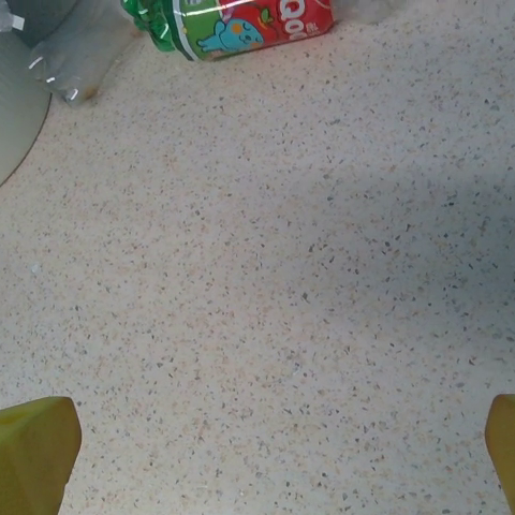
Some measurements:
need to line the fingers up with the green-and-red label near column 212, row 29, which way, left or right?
Left.

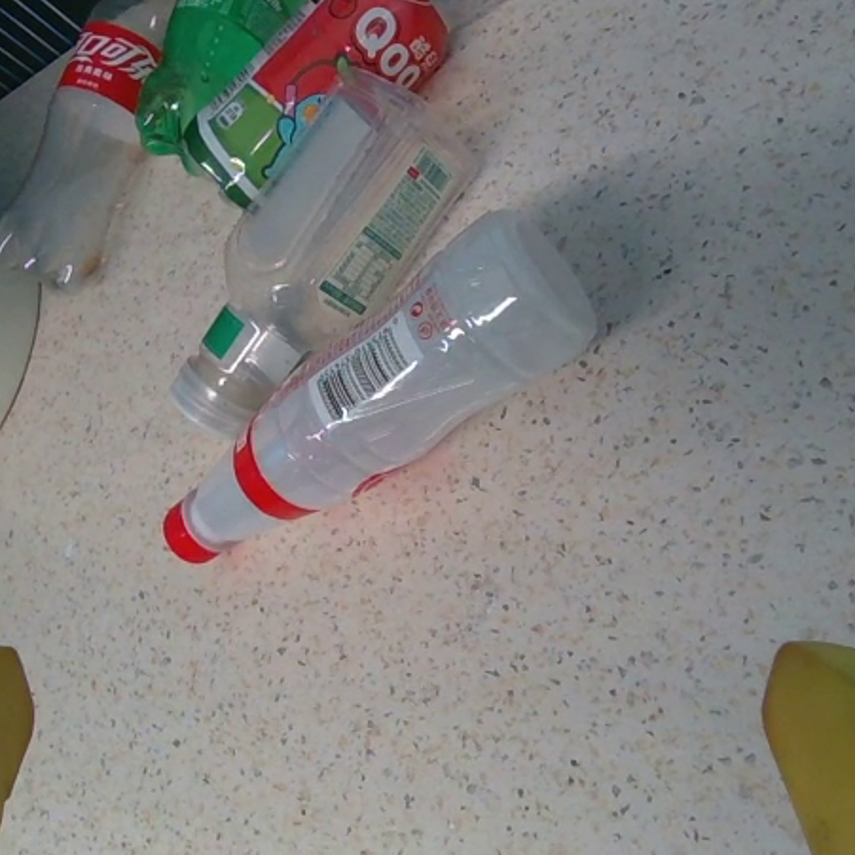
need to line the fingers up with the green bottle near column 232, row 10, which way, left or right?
Left.

